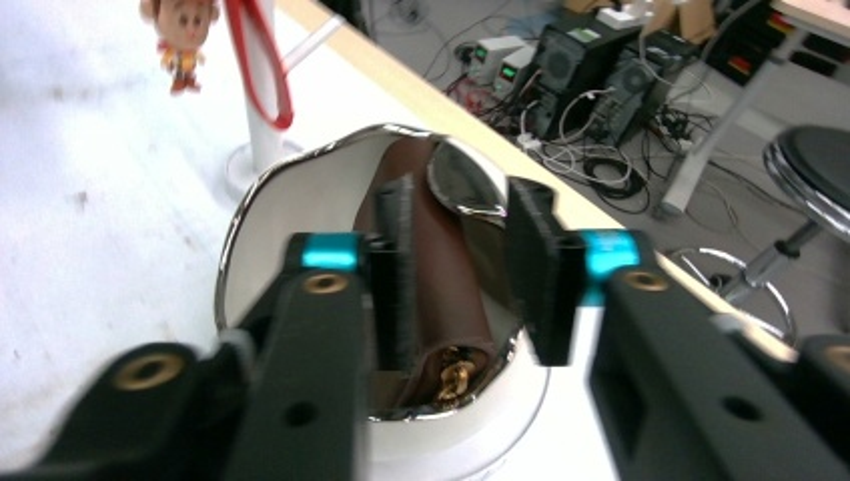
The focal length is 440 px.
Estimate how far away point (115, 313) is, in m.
0.223
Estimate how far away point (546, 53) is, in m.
1.447
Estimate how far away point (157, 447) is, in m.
0.046
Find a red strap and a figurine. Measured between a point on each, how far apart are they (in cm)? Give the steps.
Red strap: pixel (269, 47), depth ≈ 20.8 cm
Figurine: pixel (185, 35), depth ≈ 21.7 cm
Gap in the image plane ≈ 4.7 cm
Depth gap = 21.7 - 20.8 = 0.9 cm
Straight-line distance = sqrt(gap in the image plane^2 + depth gap^2) = sqrt(4.7^2 + 0.9^2) = 4.8 cm
